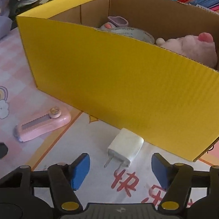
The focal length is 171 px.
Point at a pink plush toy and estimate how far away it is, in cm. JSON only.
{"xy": [193, 46], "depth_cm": 21.4}
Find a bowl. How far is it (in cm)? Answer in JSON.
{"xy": [137, 33], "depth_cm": 27.4}
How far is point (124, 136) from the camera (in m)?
0.170
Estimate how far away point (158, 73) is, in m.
0.120
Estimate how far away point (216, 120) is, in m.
0.123
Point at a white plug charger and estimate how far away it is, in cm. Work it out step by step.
Pixel: (124, 149)
Opposite edges: (110, 143), (133, 159)
Apparent span = sqrt((133 - 110)**2 + (159 - 143)**2) = 28 px
Physical span ~ 2.7 cm
Distance = focal length * physical span / apparent span = 171 * 2.7 / 28 = 16.5 cm
